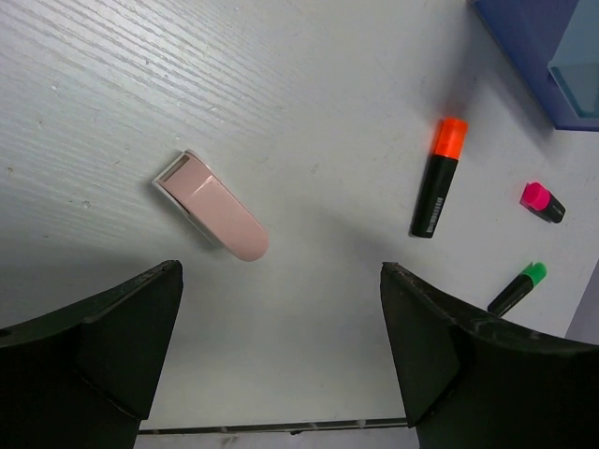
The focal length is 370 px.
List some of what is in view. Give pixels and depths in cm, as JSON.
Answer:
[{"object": "pink eraser", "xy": [211, 204], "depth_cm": 18.8}, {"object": "orange-capped highlighter", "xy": [437, 179], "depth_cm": 31.5}]

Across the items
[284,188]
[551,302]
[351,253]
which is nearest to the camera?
[284,188]

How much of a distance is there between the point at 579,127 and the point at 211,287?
44.2 centimetres

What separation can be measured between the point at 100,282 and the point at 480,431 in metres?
0.191

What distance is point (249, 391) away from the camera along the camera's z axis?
0.913ft

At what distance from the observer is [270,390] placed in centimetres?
29.0

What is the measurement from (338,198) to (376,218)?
0.156ft

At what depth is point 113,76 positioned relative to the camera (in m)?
0.178

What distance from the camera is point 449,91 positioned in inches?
12.33

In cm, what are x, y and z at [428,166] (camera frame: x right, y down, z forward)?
(12.0, -5.4, 32.3)

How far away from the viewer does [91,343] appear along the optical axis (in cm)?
8.4

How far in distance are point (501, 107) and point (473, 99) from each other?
50 mm

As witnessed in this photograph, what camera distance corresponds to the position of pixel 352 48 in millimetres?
249

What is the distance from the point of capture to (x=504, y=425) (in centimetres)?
6.5

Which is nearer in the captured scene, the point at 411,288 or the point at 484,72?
the point at 411,288

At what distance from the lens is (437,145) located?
0.316 metres

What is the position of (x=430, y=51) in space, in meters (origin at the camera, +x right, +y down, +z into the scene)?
(0.109, -0.140, 0.289)

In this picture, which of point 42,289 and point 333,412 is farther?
point 333,412
